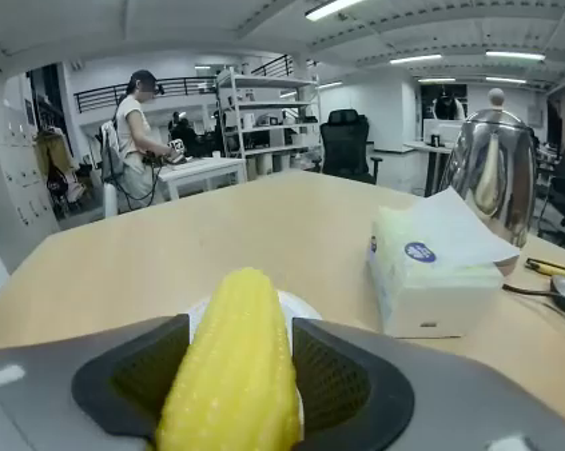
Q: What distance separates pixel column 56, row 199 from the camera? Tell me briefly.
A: 1882 millimetres or so.
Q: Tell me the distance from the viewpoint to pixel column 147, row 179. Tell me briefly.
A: About 1181 millimetres from the camera.
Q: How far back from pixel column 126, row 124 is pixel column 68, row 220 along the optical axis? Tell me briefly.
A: It's 945 millimetres deeper.
